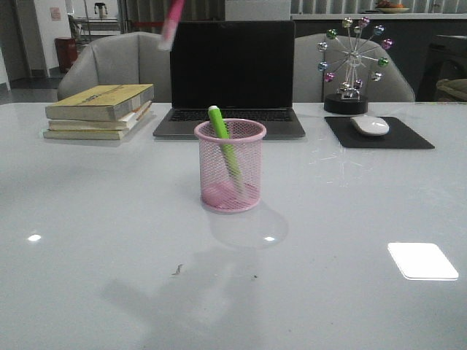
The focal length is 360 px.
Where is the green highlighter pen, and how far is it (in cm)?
(219, 122), 46.8 cm
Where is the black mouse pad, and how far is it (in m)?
(349, 132), 0.738 m
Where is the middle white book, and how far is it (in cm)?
(126, 122), 71.7 cm
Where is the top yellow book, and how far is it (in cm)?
(96, 105), 70.5 cm
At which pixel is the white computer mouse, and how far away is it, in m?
(369, 125), 0.706 m
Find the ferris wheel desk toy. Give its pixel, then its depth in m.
(341, 71), 1.120 m
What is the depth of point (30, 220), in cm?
44.3
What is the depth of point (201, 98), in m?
0.892
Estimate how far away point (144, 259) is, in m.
0.374
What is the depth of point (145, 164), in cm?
60.6
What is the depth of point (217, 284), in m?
0.342
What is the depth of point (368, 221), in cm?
43.8
